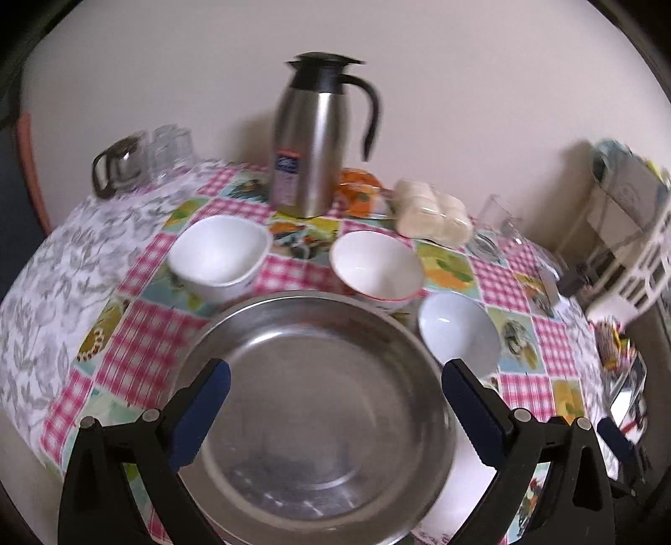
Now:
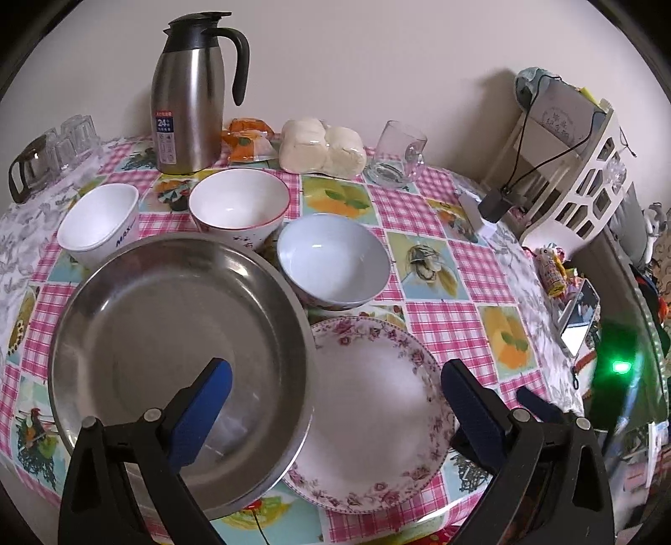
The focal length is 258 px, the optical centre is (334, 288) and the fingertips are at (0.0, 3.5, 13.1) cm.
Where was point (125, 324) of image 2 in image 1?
[258, 373]
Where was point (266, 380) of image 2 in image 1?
[405, 444]
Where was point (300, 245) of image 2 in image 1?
[431, 319]
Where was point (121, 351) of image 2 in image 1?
[253, 399]
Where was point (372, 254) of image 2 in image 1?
[489, 335]
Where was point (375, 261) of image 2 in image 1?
[490, 342]
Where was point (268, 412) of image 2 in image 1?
[405, 471]
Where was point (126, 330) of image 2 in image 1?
[259, 379]
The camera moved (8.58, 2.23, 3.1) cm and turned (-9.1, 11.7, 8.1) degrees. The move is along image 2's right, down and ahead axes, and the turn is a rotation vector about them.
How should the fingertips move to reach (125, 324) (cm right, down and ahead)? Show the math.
Match in image 1: (258, 373)
Lens distortion: too large to triangulate
Estimated depth ≈ 16.7 cm
Right of the camera ≈ -18.1 cm
Down from the camera ≈ 3.1 cm
Offset = (right, down, depth) - fingertips = (-18.1, 3.1, 16.7) - (0.0, 3.5, 13.1) = (-18.1, -0.4, 3.6) cm
Would closing now pinch that exact spot? no
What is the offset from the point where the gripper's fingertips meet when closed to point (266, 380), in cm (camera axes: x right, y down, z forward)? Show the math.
Match in image 1: (405, 444)
Lens distortion: too large to triangulate
Estimated depth ≈ 18.2 cm
Right of the camera ≈ -5.1 cm
Down from the camera ≈ 7.0 cm
Offset = (right, down, depth) - fingertips = (-5.1, 7.0, 18.2) - (0.0, 3.5, 13.1) = (-5.1, 3.5, 5.1) cm
Would closing now pinch that exact spot? no
